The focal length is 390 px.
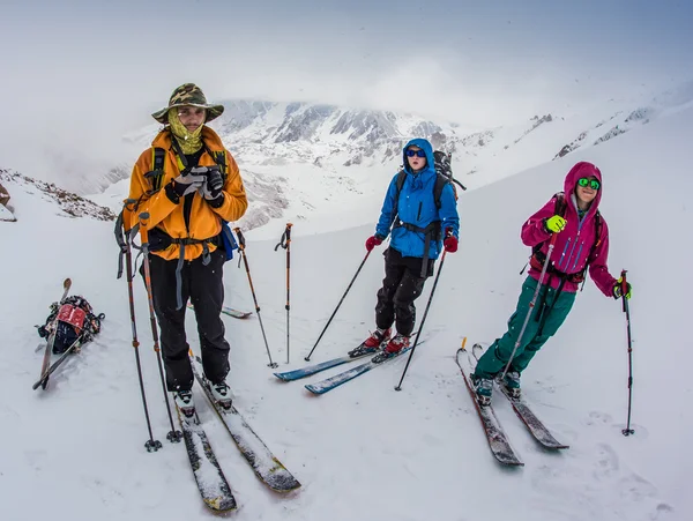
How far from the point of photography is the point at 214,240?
375 cm

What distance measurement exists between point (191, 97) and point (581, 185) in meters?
3.81

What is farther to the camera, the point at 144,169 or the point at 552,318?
the point at 552,318

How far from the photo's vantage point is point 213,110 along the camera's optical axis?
11.6 feet

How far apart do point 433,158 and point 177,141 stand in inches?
129

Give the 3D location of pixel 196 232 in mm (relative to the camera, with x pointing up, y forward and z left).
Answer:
(252, 3520, 1360)

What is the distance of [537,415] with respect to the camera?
4480 millimetres

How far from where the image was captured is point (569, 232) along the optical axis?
4.09 metres

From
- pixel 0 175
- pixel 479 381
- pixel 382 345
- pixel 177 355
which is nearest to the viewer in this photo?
pixel 177 355

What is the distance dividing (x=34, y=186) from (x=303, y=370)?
59.5 ft

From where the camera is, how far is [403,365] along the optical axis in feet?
18.1

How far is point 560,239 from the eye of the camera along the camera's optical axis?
4137 mm

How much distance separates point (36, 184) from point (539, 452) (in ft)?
72.6

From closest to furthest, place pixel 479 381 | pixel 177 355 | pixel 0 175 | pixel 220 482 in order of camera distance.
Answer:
pixel 220 482 → pixel 177 355 → pixel 479 381 → pixel 0 175

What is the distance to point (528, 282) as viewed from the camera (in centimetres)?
442

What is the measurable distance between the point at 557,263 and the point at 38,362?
6062 millimetres

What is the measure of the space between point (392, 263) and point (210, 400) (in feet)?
9.34

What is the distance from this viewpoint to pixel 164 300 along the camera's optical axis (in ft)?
12.0

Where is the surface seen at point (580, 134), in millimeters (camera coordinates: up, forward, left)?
(24006, 73812, -44599)

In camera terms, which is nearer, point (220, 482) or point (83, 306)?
point (220, 482)

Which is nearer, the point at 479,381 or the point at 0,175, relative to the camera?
the point at 479,381

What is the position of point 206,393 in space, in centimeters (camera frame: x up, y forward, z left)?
(-149, 433, 157)

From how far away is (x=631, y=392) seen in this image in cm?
431
